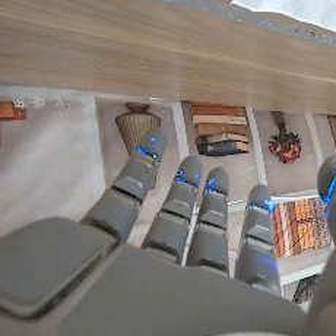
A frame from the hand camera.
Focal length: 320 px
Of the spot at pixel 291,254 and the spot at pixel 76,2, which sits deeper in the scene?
the spot at pixel 291,254
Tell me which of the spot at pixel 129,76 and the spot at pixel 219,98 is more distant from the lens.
the spot at pixel 219,98
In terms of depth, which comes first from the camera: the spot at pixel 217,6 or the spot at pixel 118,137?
the spot at pixel 217,6
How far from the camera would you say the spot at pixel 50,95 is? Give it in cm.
around 51.3 cm
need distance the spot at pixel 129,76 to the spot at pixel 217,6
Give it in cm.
around 19.1 cm
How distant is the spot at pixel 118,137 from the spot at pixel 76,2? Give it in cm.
around 24.1 cm
